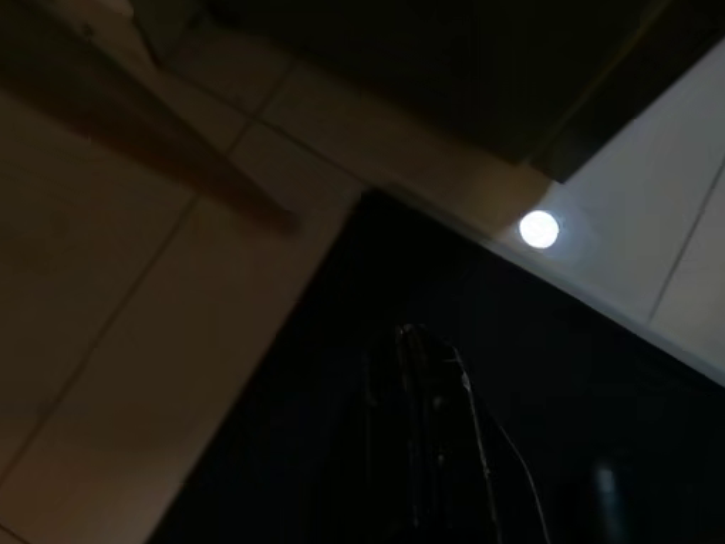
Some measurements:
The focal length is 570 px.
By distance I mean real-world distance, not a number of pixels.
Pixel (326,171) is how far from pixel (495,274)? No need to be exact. 26 centimeters.
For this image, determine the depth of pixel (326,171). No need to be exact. 77 centimeters.
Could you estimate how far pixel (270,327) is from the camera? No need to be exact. 71 centimeters.
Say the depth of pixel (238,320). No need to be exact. 72 centimeters.
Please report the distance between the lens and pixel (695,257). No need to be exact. 73 centimeters.
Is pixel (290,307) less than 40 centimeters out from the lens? No.
